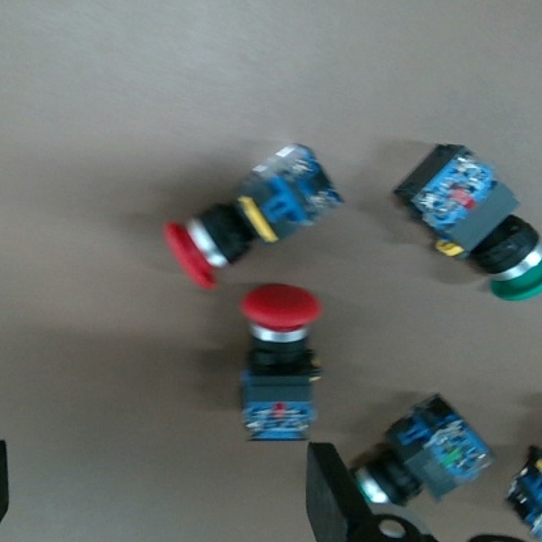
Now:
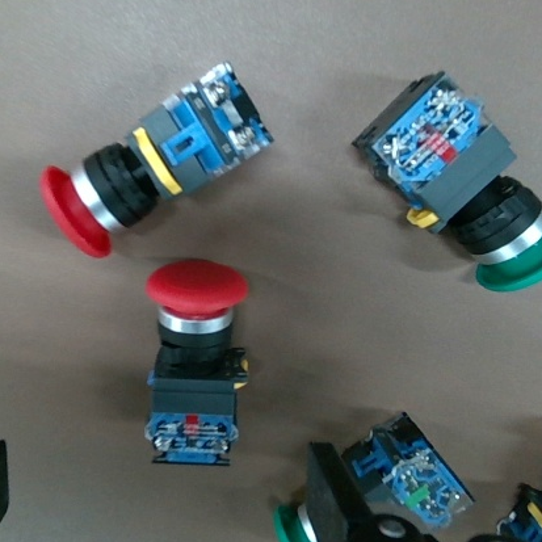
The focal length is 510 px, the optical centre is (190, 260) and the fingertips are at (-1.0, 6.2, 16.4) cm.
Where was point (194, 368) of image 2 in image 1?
[280, 367]
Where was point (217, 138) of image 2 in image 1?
[302, 201]
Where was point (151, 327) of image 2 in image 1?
[242, 332]
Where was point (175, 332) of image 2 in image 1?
[265, 341]
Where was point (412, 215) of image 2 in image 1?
[441, 245]
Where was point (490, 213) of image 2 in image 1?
[500, 244]
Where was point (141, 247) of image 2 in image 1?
[235, 275]
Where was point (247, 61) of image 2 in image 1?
[311, 133]
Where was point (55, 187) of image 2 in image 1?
[177, 237]
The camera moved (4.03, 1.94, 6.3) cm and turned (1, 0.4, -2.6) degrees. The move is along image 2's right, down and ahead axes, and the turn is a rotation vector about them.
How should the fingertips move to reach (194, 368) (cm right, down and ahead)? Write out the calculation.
Match in image 1: (280, 367)
Lens distortion: small
Corrected for the turn = (280, 367) rotated by (-1, -0.4, 2.6) degrees = (272, 380)
Shift in x = 272 − 194 = 78 px
Pixels from centre = 272 − 190 = 82 px
Depth = (focal length × move right − pixels from centre × move ahead) / shift = (510 × 4.03 − 82 × 6.3) / 78 = (2055.3 − 516.6) / 78 = 1538.7 / 78 = 19.7 cm
Right of the camera = (x − centre x) × depth / focal length = (194 − 190) × 19.7 / 510 = 0.2 cm
Down from the camera = (y − centre y) × depth / focal length = (368 − 260) × 19.7 / 510 = 4.2 cm
From the fingertips = (right, down, depth) − fingertips = (0.2, 4.2, 19.7) − (-1.0, 6.2, 16.4) = (1.2, -2.0, 3.3) cm
Would the fingertips close on that exact spot? no
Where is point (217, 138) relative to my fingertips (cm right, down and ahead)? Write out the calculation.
Match in image 1: (302, 201)
Lens distortion: small
Corrected for the turn = (302, 201) rotated by (-1, -0.4, 2.6) degrees = (300, 215)
Shift in x = 300 − 217 = 83 px
Pixels from centre = 300 − 190 = 110 px
Depth = (focal length × move right − pixels from centre × move ahead) / shift = (510 × 4.03 − 110 × 6.3) / 83 = (2055.3 − 693) / 83 = 1362.3 / 83 = 16.4 cm
Right of the camera = (x − centre x) × depth / focal length = (217 − 190) × 16.4 / 510 = 0.9 cm
Down from the camera = (y − centre y) × depth / focal length = (138 − 260) × 16.4 / 510 = -3.9 cm
From the fingertips = (right, down, depth) − fingertips = (0.9, -3.9, 16.4) − (-1.0, 6.2, 16.4) = (1.9, -10.1, 0.0) cm
Would the fingertips close on that exact spot? no
